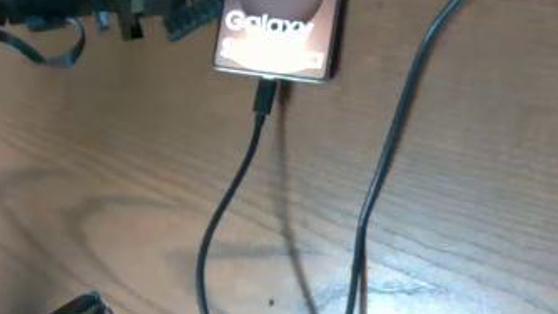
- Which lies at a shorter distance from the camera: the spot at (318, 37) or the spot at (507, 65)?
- the spot at (507, 65)
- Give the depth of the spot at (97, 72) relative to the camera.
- 44.8 centimeters
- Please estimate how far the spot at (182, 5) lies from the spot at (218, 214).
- 14.3 centimeters
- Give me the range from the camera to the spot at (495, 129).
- 30.0 centimeters
